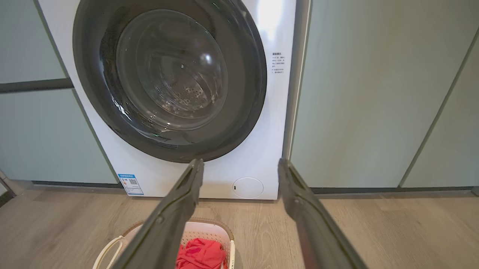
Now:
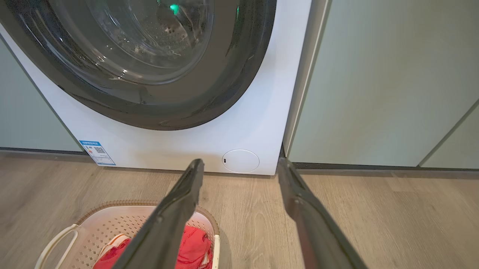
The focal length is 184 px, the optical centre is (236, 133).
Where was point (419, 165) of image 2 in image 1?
[399, 185]
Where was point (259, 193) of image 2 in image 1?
[264, 215]
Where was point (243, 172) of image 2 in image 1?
[250, 197]
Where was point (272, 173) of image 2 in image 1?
[275, 197]
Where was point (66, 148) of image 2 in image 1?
[103, 181]
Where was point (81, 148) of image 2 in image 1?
[117, 181]
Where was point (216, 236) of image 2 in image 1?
[232, 241]
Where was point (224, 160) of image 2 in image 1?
[234, 187]
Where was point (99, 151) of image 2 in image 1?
[132, 182]
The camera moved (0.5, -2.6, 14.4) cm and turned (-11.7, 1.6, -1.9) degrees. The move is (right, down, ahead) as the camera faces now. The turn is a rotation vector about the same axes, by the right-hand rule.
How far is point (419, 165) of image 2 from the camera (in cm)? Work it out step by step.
In image 1: (399, 185)
Lens distortion: too large to triangulate
Estimated depth ~ 55.7 cm
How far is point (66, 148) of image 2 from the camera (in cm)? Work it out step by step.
In image 1: (103, 181)
Lens distortion: too large to triangulate
Estimated depth ~ 58.7 cm
